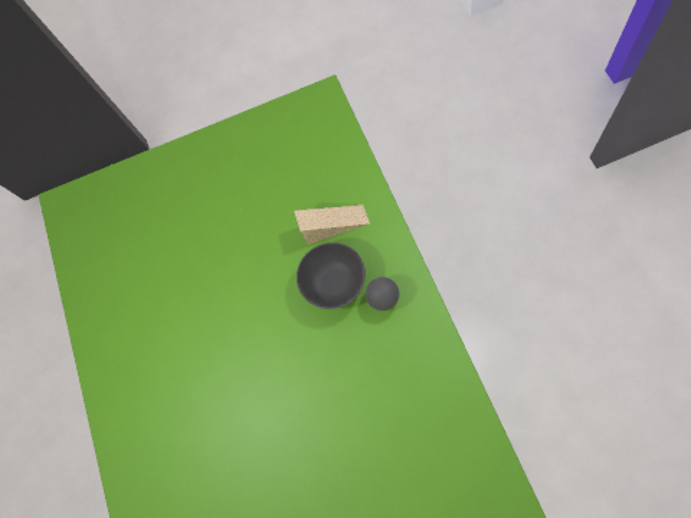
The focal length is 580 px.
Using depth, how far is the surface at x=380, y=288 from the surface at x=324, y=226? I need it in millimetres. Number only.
179
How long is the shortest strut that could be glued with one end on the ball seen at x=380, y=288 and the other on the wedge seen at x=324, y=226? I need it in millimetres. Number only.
131
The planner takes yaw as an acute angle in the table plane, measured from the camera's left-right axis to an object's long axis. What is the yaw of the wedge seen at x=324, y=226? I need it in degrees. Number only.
18
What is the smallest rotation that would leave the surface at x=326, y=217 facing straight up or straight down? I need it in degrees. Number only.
30
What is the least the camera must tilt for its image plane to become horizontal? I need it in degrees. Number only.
21
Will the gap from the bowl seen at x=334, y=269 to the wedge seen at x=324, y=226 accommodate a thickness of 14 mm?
Yep
